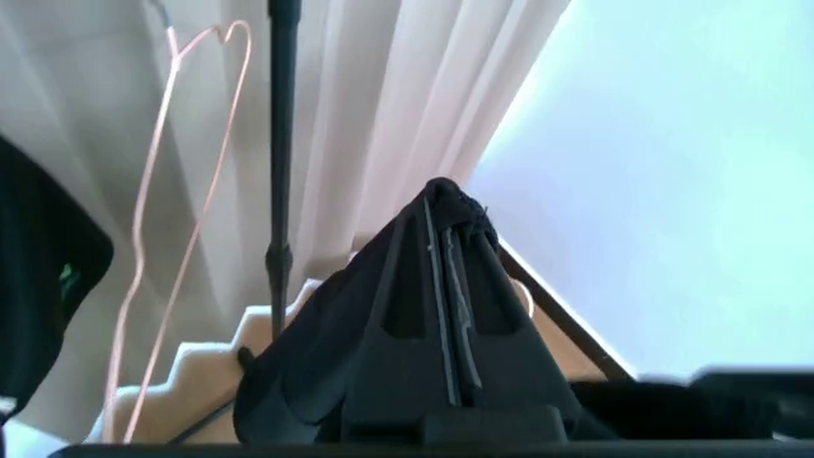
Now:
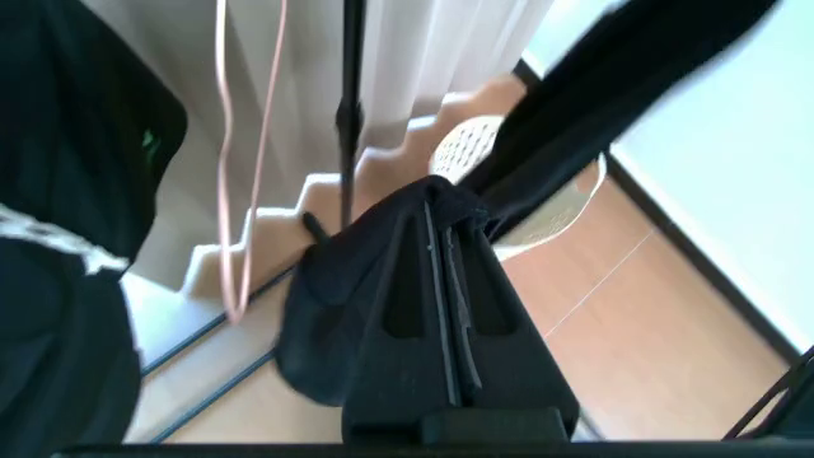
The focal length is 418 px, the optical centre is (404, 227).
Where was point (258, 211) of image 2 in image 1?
[189, 347]
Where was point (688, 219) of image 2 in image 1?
[618, 348]
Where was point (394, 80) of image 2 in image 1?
[336, 220]
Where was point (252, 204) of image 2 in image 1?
[183, 338]
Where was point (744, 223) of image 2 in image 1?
[665, 351]
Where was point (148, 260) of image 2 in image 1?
[48, 404]
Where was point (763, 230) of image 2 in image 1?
[683, 358]
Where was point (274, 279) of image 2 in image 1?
[197, 422]
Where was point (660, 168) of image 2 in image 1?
[585, 300]
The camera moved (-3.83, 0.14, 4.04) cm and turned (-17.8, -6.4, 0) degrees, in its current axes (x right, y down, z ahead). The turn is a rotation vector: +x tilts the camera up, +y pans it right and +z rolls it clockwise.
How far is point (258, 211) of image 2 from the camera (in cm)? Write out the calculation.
Same point in image 1: (189, 347)
Lens distortion: small
Without the rotation = (189, 347) rotated by (17.8, 6.4, 0) degrees = (252, 211)
Disparity in x = 252 - 258 = -6 px, too small to triangulate
Depth by eye: about 129.9 cm
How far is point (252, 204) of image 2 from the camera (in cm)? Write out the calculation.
Same point in image 1: (183, 338)
Lens distortion: small
Without the rotation = (183, 338) rotated by (17.8, 6.4, 0) degrees = (246, 203)
Disparity in x = 246 - 252 = -6 px, too small to triangulate
Depth by eye: about 123.8 cm
